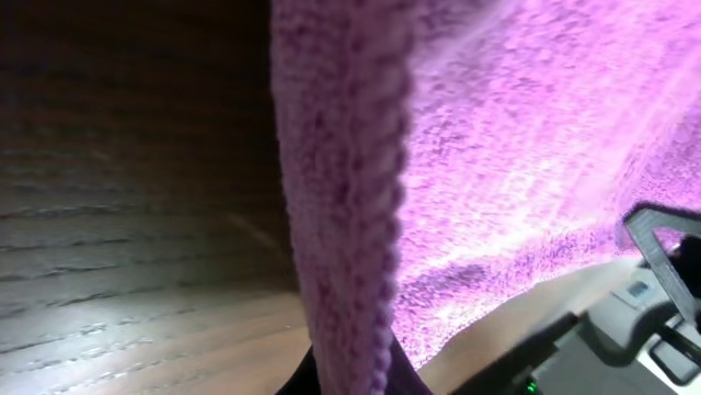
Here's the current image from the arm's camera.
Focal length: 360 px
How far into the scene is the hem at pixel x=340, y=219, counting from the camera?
About 6.2 cm.

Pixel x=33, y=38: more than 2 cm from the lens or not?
Yes.

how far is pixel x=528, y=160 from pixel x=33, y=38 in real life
About 12.6 cm.

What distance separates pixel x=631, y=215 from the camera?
About 20.6 cm.

